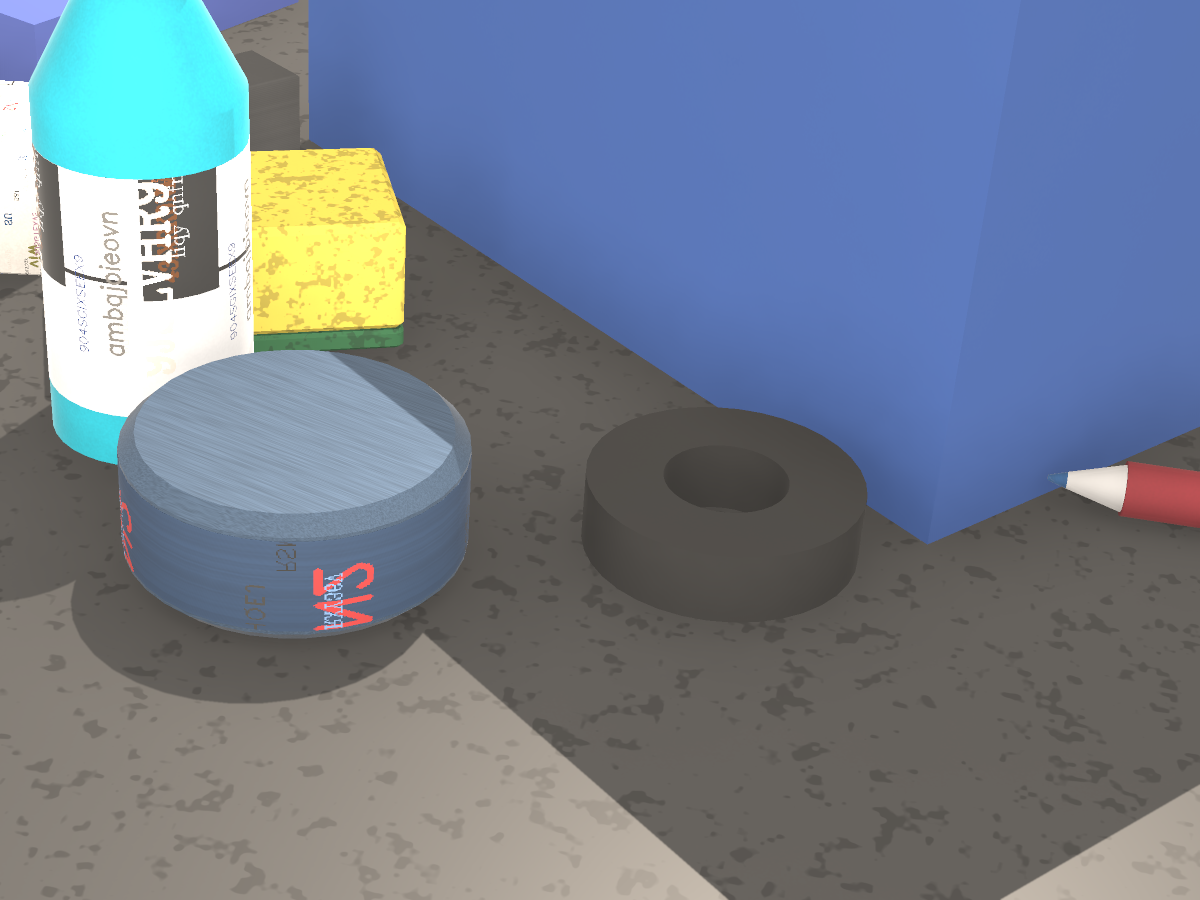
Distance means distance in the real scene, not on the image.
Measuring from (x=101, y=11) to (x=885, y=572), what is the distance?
0.237m

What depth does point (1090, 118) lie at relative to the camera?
0.529 m

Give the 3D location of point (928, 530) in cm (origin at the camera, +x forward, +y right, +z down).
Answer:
(56.6, 8.5, 2.1)

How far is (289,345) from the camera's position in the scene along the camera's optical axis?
63.0 cm

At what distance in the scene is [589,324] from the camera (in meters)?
0.659

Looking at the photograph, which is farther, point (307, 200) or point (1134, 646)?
point (307, 200)

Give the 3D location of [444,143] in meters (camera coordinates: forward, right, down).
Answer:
(0.695, -0.049, -0.097)

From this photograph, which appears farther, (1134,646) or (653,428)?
(653,428)

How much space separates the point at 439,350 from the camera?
2.098 feet

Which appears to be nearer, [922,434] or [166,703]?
[166,703]

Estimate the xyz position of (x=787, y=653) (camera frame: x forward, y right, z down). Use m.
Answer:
(0.523, 0.045, 0.049)

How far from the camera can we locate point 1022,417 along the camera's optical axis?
0.569 m

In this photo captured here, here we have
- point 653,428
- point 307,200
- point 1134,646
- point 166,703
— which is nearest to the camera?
point 166,703

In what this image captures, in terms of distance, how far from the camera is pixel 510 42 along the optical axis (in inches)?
25.65

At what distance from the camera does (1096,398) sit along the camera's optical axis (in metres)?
0.588

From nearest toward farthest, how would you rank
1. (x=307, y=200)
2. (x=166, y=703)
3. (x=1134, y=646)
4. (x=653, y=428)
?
(x=166, y=703), (x=1134, y=646), (x=653, y=428), (x=307, y=200)

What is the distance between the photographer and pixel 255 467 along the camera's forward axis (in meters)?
0.513

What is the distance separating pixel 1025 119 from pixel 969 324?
5.3 cm

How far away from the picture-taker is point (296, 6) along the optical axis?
0.873 m

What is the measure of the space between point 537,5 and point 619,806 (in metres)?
0.264

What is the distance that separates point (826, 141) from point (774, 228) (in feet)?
0.111

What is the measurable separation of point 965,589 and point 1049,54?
135mm

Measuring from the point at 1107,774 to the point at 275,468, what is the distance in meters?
0.203
